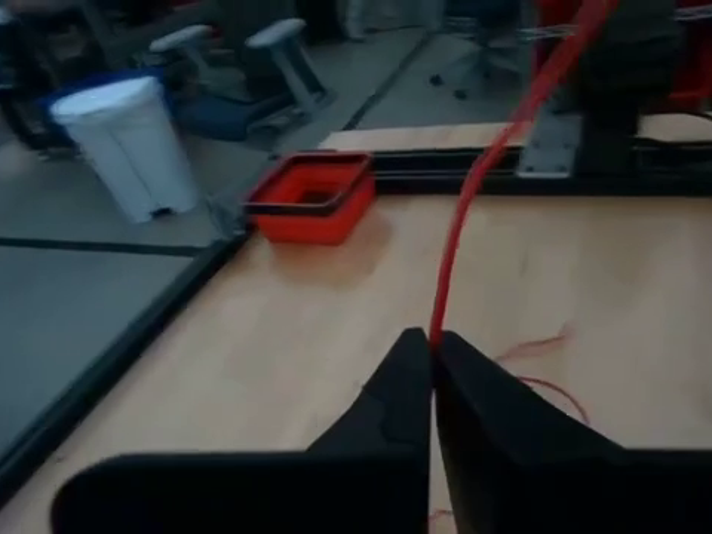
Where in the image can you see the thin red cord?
(462, 209)

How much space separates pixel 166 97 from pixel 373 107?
1.208m

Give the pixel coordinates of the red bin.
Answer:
[312,195]

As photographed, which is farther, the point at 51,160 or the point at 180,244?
the point at 51,160

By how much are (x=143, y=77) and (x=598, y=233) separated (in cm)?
248.4

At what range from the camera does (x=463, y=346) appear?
9.4 cm

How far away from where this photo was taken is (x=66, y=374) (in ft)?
5.638

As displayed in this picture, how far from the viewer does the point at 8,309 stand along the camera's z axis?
217.3cm

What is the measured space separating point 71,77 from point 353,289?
12.059 feet

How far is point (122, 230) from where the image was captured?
252.5 centimetres

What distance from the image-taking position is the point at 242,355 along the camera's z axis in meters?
0.397

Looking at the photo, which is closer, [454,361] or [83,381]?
[454,361]

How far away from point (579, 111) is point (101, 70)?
3658 millimetres

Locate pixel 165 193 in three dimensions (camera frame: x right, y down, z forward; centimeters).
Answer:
(-94.1, -36.4, 245.5)

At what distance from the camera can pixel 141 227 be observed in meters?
2.499

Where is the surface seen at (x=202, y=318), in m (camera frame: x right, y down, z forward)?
(-0.139, 0.047, 0.449)

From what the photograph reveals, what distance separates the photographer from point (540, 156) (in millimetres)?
480

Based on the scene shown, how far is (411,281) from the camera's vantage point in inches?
16.46

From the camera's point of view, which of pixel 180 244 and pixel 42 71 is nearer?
pixel 180 244
